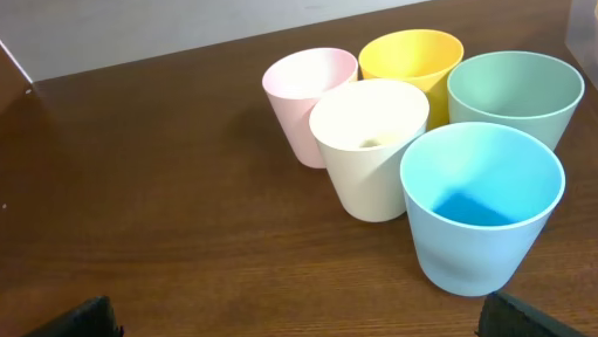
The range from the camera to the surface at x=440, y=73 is 26.6 centimetres.
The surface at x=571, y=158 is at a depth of 28.6 centimetres.
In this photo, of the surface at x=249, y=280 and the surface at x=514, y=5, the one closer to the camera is the surface at x=249, y=280.
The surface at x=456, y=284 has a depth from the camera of 21.9 centimetres.
